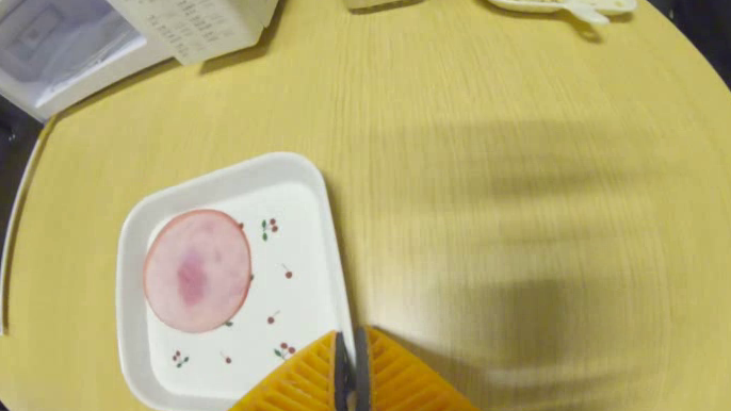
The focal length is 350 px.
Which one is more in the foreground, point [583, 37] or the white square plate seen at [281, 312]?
The white square plate seen at [281, 312].
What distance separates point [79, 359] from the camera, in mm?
177 mm.
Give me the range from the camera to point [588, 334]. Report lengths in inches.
5.0 in.
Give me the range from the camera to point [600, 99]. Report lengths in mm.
172 mm.
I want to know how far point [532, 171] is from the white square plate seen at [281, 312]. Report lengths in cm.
15.6 cm.
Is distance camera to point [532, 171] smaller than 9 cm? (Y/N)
N.
